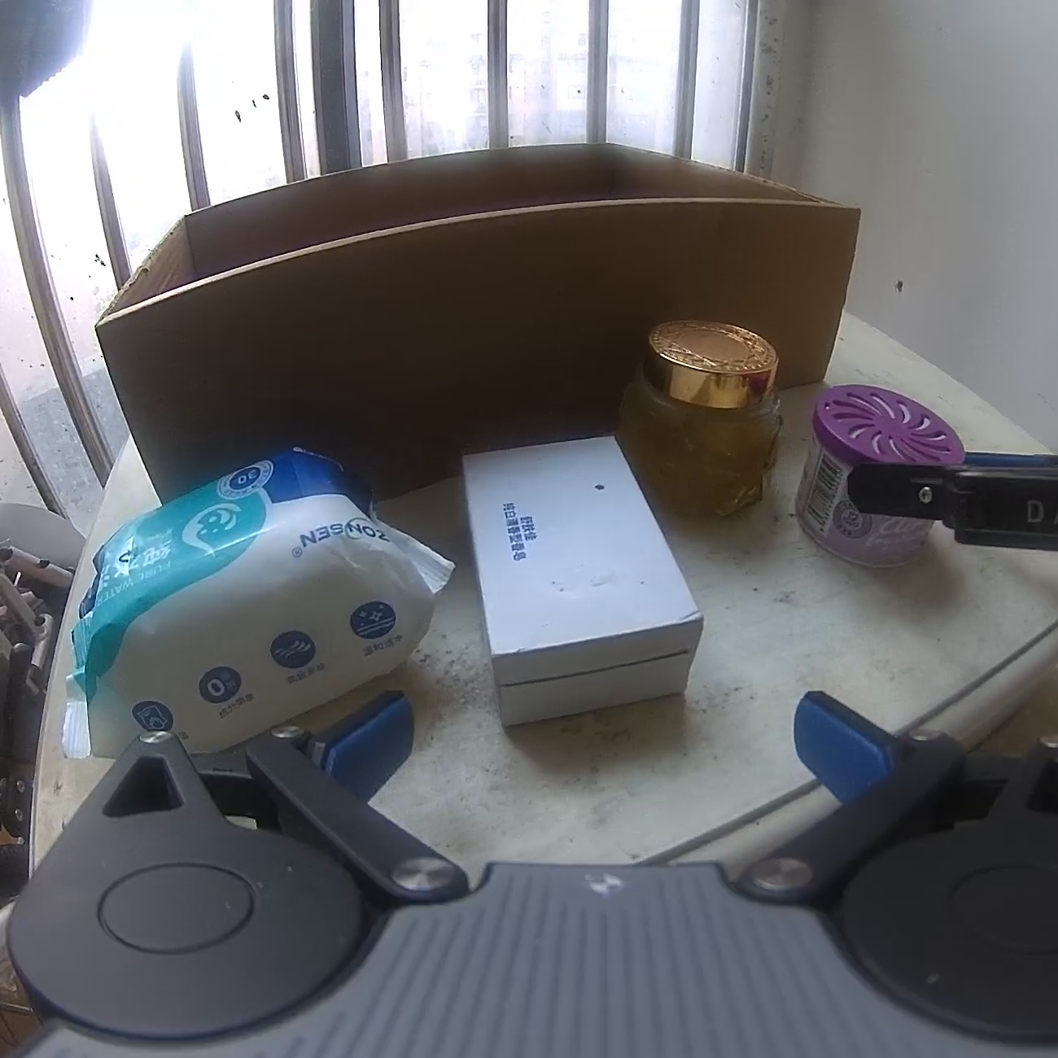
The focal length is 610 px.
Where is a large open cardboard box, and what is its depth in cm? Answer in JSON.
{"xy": [477, 325], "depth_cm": 24.5}
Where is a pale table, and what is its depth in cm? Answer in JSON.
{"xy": [802, 635], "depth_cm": 22.8}
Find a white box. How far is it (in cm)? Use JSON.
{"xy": [583, 561], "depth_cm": 19.7}
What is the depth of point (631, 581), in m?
0.192
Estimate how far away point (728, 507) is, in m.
0.269
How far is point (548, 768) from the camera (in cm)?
18.4
